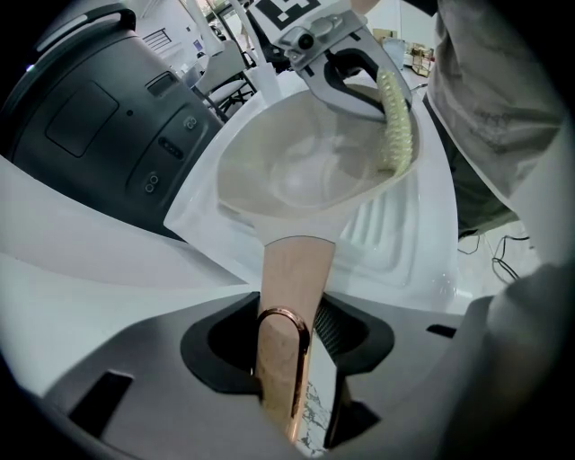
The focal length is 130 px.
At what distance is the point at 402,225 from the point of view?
130mm

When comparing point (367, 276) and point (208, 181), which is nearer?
point (367, 276)

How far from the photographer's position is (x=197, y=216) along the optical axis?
0.760ft

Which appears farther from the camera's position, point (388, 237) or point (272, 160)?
point (272, 160)

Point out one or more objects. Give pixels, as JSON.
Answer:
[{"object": "scrubber", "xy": [395, 126]}]

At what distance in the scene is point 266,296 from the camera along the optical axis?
8.5 cm

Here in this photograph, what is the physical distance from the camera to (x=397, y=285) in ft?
0.362

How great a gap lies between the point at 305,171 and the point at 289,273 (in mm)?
214

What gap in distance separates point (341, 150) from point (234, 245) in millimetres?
255

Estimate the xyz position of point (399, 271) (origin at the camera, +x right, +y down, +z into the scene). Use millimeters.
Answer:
(117, 46, 115)

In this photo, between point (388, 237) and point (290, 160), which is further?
point (290, 160)

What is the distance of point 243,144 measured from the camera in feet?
0.816

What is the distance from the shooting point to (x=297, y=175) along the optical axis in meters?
0.249

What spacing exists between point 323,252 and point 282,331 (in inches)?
2.24

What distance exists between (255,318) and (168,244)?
10.42 inches

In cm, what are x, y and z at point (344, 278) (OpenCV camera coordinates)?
(6.1, 5.3, 13.3)

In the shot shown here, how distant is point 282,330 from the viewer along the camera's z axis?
6.7cm

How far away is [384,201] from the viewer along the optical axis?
148 millimetres
